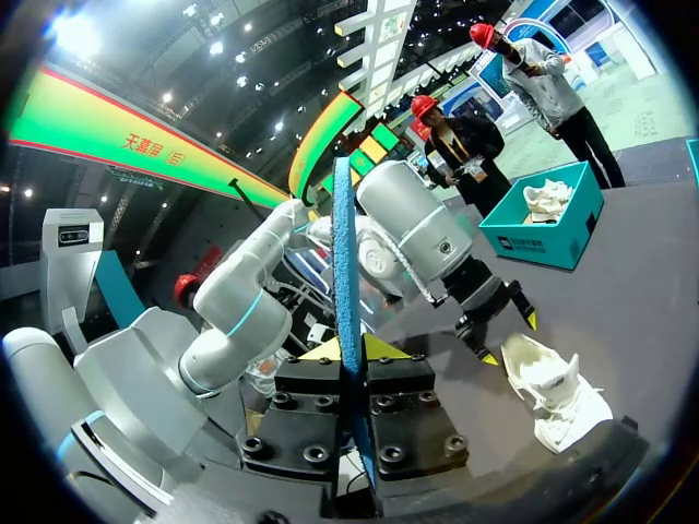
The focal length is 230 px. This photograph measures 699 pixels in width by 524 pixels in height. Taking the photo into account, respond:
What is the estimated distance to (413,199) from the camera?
1.030 ft

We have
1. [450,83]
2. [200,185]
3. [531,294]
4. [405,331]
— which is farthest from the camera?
[450,83]

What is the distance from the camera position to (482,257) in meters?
0.831

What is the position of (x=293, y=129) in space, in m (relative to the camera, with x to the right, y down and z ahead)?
(-1.933, -3.853, 6.422)

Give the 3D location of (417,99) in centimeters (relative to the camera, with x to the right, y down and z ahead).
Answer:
(45.5, -109.0, 136.6)

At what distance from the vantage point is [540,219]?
0.611 metres

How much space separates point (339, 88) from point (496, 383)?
7.983 meters

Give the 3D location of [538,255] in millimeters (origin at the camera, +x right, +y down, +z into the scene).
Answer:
(512, 13, 493)

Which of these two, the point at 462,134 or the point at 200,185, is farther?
the point at 200,185

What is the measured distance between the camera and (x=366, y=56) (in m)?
5.238

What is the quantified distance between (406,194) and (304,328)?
7.327 ft

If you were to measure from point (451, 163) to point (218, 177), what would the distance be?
629.2 centimetres

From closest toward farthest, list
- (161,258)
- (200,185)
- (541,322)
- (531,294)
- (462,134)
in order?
(541,322) < (531,294) < (462,134) < (200,185) < (161,258)

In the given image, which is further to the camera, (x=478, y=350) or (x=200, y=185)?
(x=200, y=185)

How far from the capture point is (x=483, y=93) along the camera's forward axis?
5.367 metres

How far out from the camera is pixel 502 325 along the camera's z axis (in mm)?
478

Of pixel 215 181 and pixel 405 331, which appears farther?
pixel 215 181

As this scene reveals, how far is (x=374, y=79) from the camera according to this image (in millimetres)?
6192

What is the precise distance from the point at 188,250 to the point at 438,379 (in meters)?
7.839

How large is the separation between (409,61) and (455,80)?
188.1cm

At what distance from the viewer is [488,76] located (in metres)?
4.673

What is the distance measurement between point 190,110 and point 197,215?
366.8 centimetres

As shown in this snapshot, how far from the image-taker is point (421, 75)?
21.228ft
